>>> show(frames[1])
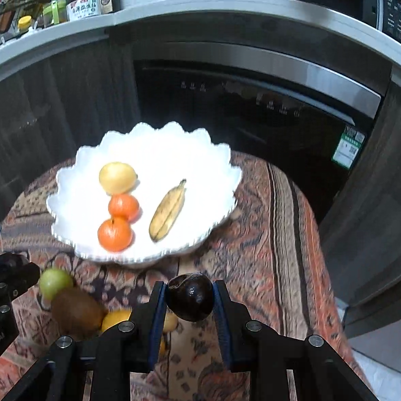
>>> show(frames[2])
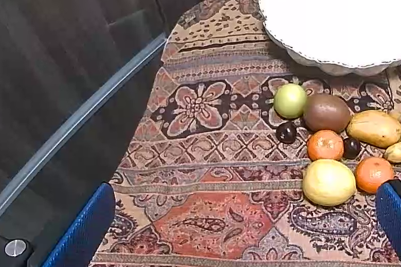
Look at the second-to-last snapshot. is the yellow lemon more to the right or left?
Left.

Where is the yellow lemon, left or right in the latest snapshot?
Right.

